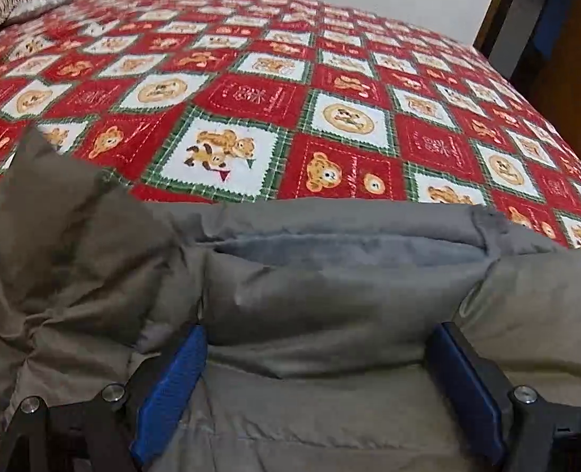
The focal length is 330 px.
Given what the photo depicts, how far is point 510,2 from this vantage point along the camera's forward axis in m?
2.242

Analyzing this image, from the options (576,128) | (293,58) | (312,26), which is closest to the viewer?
(293,58)

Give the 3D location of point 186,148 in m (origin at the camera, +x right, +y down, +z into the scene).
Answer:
(-0.079, -0.065, 0.229)

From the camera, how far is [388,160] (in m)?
0.262

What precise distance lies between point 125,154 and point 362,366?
0.213 m

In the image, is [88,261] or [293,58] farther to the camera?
[293,58]

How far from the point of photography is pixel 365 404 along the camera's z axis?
3.87 inches

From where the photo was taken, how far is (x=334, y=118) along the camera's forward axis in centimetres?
29.3

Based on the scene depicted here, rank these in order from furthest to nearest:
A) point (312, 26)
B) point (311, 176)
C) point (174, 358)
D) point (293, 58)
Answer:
1. point (312, 26)
2. point (293, 58)
3. point (311, 176)
4. point (174, 358)

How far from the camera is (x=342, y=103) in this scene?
12.54 inches

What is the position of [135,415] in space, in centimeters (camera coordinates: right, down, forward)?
(-3.9, 4.3, 6.4)

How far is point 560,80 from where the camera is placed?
1576mm

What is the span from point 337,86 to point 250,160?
0.187 meters

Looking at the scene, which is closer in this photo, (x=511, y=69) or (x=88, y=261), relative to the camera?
(x=88, y=261)

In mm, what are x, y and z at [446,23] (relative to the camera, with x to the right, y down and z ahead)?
(927, -1325, 1531)

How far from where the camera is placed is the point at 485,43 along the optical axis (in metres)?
2.617

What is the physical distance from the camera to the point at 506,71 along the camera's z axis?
2.861m

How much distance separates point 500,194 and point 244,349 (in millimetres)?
275

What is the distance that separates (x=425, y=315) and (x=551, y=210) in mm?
283

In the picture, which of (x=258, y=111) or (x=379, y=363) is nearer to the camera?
(x=379, y=363)

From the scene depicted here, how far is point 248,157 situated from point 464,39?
2129 millimetres

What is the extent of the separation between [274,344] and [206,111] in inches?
8.78

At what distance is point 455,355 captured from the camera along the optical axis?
90 mm
